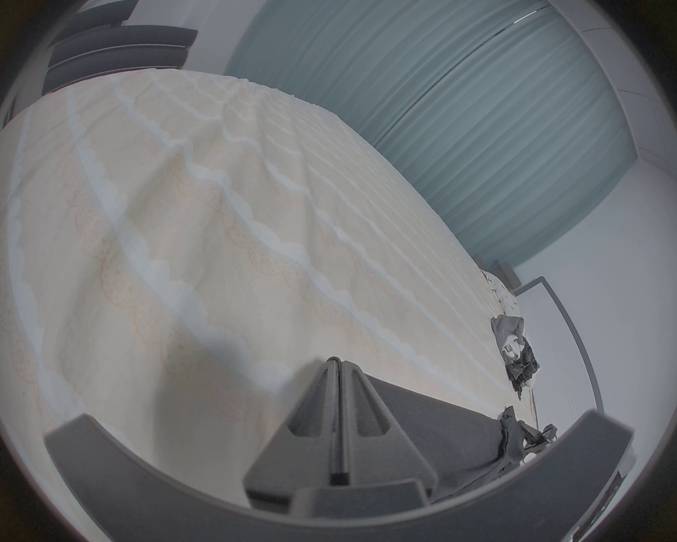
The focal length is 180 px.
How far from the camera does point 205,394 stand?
0.059 metres

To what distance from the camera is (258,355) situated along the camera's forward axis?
86 millimetres

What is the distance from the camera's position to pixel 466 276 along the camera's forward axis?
0.596 meters

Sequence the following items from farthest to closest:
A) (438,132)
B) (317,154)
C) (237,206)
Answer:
(438,132)
(317,154)
(237,206)

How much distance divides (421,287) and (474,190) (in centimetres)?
145.9

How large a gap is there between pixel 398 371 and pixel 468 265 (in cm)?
89.6

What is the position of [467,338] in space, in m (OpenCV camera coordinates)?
(0.242, 0.126, 0.286)

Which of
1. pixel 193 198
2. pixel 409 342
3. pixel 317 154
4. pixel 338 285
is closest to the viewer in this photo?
pixel 193 198

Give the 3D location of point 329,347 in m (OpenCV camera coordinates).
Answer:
(-0.005, 0.049, 0.114)

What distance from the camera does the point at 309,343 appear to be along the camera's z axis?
0.107 metres

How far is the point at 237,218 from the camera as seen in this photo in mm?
112

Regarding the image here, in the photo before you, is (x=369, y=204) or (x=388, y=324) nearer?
(x=388, y=324)

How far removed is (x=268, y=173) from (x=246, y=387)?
0.178 m

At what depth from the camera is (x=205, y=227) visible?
0.093 m

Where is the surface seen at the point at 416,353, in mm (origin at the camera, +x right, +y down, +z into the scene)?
(80, 84, 168)

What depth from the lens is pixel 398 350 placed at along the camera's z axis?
15.4 centimetres

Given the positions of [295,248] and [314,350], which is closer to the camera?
[314,350]

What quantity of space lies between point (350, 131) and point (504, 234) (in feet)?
5.058

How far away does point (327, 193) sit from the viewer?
0.221m

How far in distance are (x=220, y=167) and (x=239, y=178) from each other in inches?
0.81

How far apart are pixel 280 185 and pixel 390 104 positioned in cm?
143.3

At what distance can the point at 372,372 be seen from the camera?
124 millimetres

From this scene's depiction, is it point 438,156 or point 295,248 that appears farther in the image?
point 438,156
